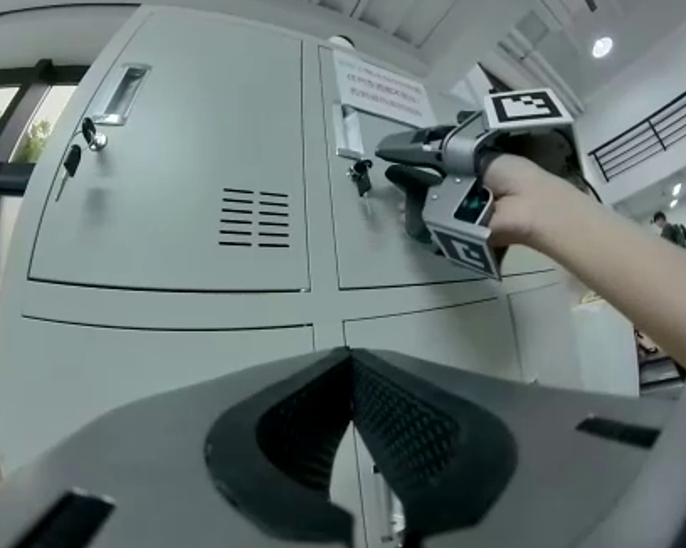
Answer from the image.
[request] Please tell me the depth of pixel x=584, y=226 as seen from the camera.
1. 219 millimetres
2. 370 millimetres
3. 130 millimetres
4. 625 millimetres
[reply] 3.
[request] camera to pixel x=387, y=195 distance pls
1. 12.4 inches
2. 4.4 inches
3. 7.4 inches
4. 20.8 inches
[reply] 1.
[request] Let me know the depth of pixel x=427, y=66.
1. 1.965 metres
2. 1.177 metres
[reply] 2.
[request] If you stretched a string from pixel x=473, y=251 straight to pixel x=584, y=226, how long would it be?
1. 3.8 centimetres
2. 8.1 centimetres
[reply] 2.
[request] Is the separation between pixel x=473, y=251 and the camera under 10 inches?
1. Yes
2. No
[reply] 1.
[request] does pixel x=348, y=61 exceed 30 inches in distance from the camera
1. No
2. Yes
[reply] 1.
